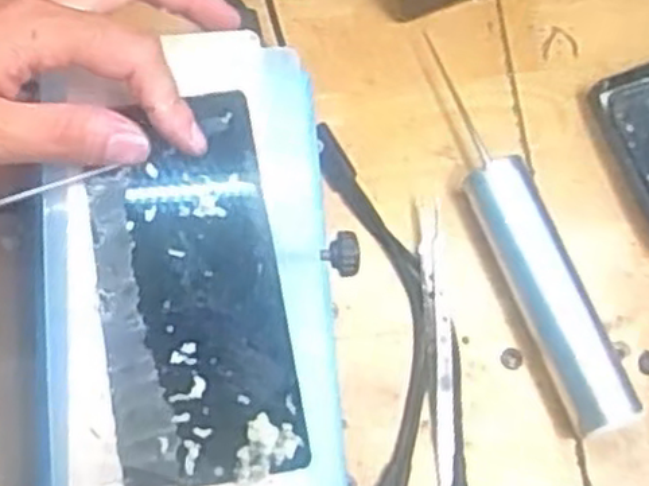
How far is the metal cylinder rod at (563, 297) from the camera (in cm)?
48.2
